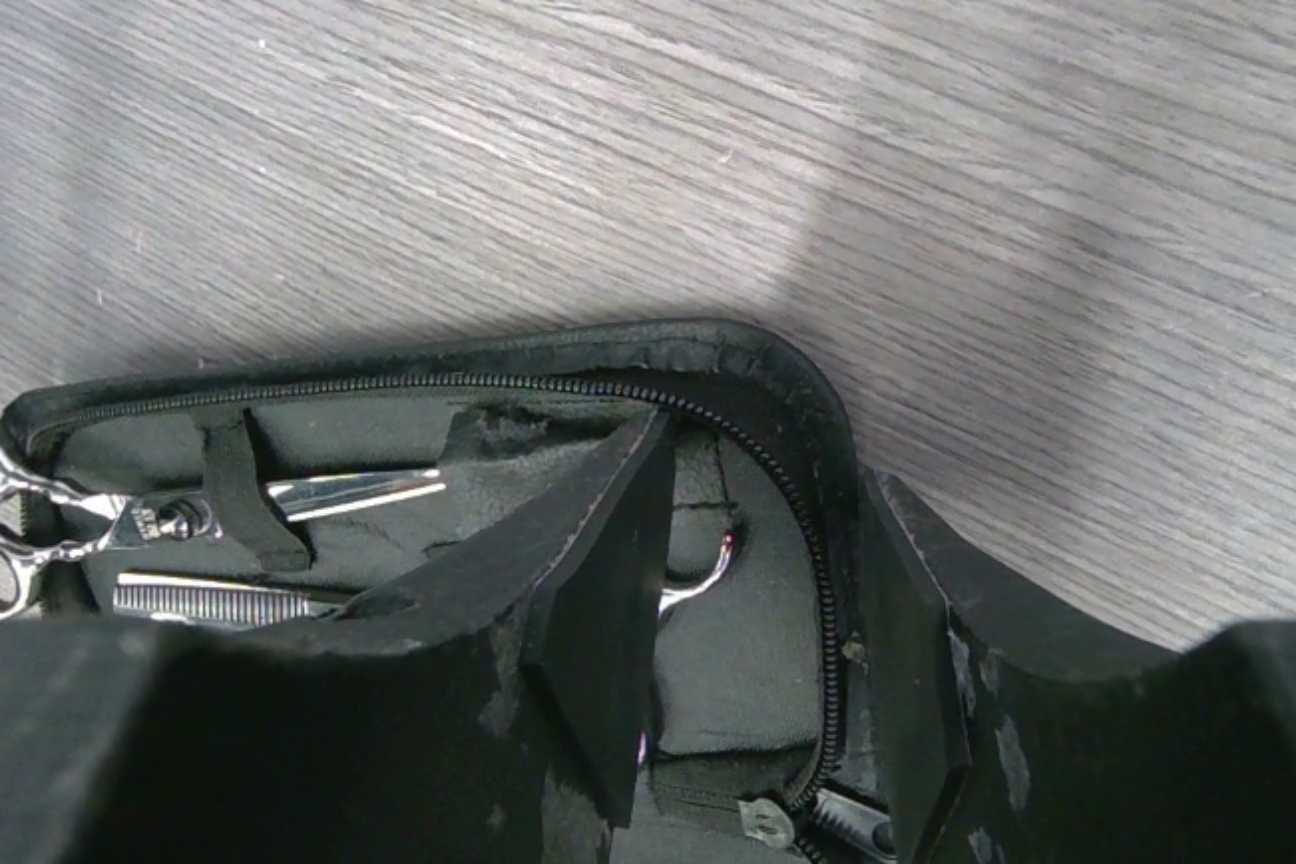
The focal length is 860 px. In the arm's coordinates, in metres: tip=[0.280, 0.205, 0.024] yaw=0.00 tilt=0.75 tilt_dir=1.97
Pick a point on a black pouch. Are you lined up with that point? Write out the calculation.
Black pouch: at (494, 411)
Spot straight below the gripper: (762, 479)
Offset right in the image: about -0.056 m
Offset up in the image: about 0.008 m
Image right, in the arm's axes = (cos(yaw), sin(yaw)) = (cos(0.00), sin(0.00)) = (1.000, 0.000)
Image up, in the arm's axes = (-sin(yaw), cos(yaw)) = (0.000, 1.000)
Move = offset right * image right + offset up * image up = -0.056 * (1.000, 0.000) + 0.008 * (0.000, 1.000) = (-0.056, 0.008) m
Goal = tip + move = (0.280, 0.205) + (-0.056, 0.008) = (0.224, 0.213) m
Length of the move = sqrt((-0.056)^2 + 0.008^2) = 0.057 m
Lined up (within 0.02 m)? 0.057 >= 0.02, so no
